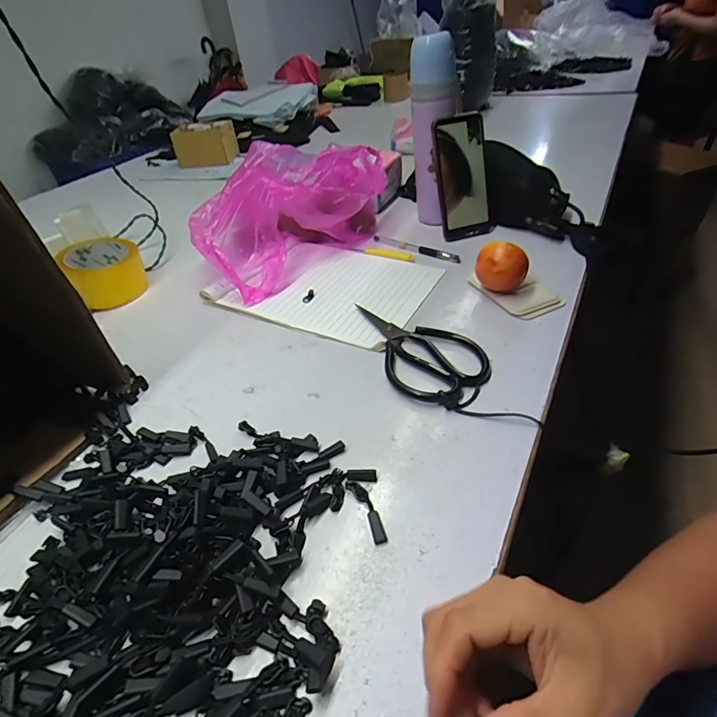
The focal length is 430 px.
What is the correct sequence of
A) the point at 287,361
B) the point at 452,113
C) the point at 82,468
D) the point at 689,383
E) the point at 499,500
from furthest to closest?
the point at 689,383 > the point at 452,113 > the point at 287,361 > the point at 82,468 > the point at 499,500

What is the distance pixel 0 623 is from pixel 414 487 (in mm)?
298

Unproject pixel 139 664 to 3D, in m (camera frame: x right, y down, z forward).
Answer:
(-0.130, 0.182, 0.252)

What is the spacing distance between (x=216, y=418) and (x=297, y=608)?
0.647ft

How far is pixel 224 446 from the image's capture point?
38.2 centimetres

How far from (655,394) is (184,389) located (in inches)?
79.17

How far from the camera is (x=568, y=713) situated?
180mm

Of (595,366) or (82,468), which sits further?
(595,366)

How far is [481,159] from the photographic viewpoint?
0.607 meters

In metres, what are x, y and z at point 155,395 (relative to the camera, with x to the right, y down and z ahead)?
(-0.213, 0.038, 0.446)

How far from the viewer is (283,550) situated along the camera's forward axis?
30.2 centimetres

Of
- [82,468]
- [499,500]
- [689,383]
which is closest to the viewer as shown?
[499,500]

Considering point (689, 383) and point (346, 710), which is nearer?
point (346, 710)

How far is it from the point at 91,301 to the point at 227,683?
510mm

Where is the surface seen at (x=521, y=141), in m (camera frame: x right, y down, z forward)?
(0.518, -0.691, 1.355)

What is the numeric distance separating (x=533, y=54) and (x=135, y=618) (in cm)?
228.7

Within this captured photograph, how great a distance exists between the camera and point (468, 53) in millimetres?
1160

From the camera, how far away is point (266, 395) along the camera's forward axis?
1.405 feet

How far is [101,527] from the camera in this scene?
1.058ft

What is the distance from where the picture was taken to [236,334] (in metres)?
0.515

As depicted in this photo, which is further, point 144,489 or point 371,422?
point 371,422

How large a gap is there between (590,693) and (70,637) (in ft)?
0.968

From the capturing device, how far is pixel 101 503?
32.8 cm
